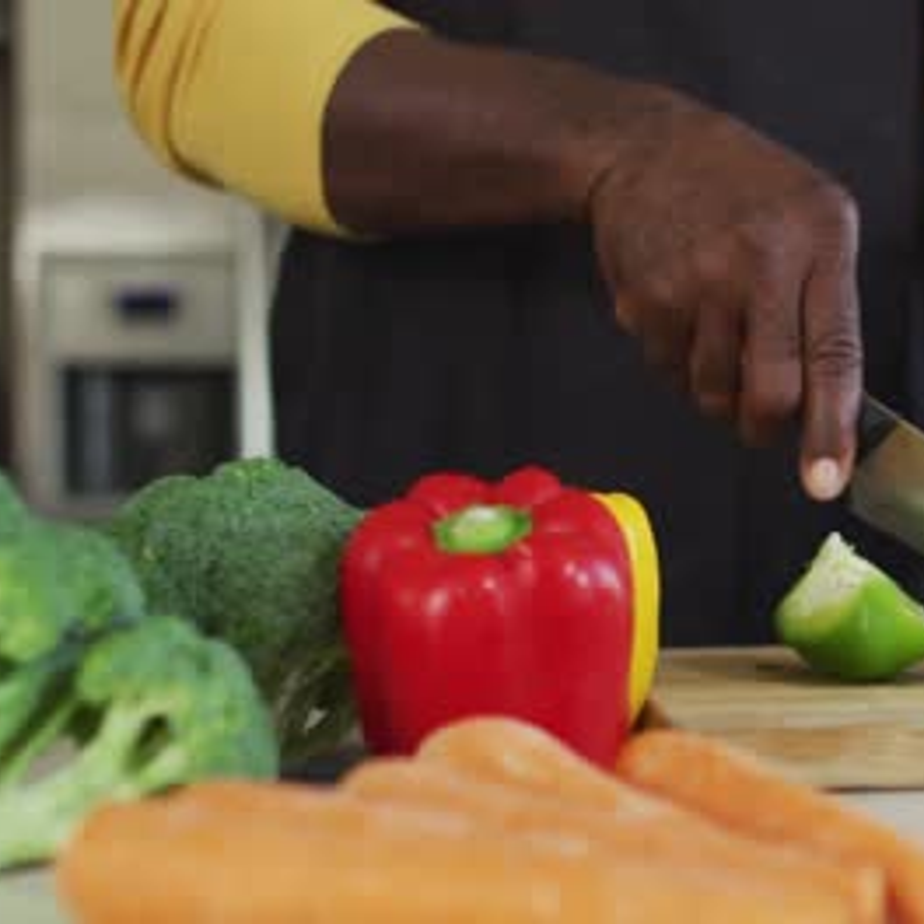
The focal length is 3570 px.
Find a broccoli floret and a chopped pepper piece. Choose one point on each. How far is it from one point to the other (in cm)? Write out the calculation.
Broccoli floret: at (253, 582), depth: about 125.4 cm
Chopped pepper piece: at (855, 617), depth: about 143.3 cm
Offset in the image plane: about 21.7 cm
Depth offset = 143.3 - 125.4 = 17.9 cm
Total distance = sqrt(offset in the image plane^2 + depth offset^2) = sqrt(21.7^2 + 17.9^2) = 28.1 cm
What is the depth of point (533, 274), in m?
1.704
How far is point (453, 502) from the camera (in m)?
1.310
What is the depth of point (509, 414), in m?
1.722
